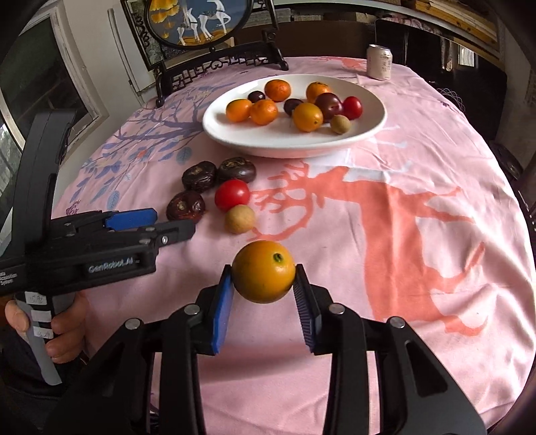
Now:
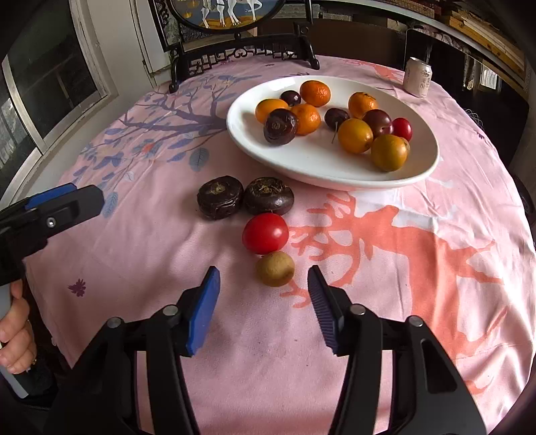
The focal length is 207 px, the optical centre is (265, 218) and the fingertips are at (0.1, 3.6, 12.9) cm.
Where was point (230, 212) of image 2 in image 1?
[206, 186]
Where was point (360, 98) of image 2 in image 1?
[314, 87]
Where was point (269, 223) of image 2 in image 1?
[233, 186]
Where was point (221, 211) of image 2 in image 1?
[199, 185]
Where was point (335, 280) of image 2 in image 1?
[291, 225]
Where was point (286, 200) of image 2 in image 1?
[249, 171]
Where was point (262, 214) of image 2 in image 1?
[228, 181]
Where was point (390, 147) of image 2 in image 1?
[336, 119]
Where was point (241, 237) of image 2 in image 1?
[214, 202]
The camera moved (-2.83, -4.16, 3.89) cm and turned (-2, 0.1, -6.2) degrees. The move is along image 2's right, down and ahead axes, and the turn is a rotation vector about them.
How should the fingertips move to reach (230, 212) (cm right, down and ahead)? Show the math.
Match in image 1: (206, 186)
Lens distortion: small
With the camera's turn undone = (206, 186) rotated by (2, -0.1, 6.2) degrees = (209, 172)
Parallax in y = 172 - 212 = -40 px
Pixels from centre = 172 - 218 = -46 px
Depth = (focal length * move down - pixels from centre * move ahead) / parallax = (207 * (-4.16) - (-46) * 3.89) / (-40) = (-861.12 - (-178.94)) / (-40) = -682.18 / (-40) = 17.1 cm
Right of the camera = (x - centre x) * depth / focal length = (230 - 265) * 17.1 / 207 = -2.9 cm
Down from the camera = (y - centre y) * depth / focal length = (212 - 218) * 17.1 / 207 = -0.5 cm
From the fingertips = (right, down, depth) - fingertips = (-2.9, -0.5, 17.1) - (0.1, 3.6, 12.9) = (-3.0, -4.1, 4.2) cm
If I closed now, would that point be between the fingertips? no
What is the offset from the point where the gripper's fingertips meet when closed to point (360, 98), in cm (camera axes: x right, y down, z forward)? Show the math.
Match in image 1: (314, 87)
Lens distortion: too large to triangulate
Depth by eye ~ 21.1 cm
Right of the camera ~ 12.2 cm
Down from the camera ~ -15.4 cm
From the fingertips = (right, down, depth) - fingertips = (12.2, -15.4, 21.1) - (0.1, 3.6, 12.9) = (12.1, -19.0, 8.2) cm
If I closed now, would that point be between the fingertips? no
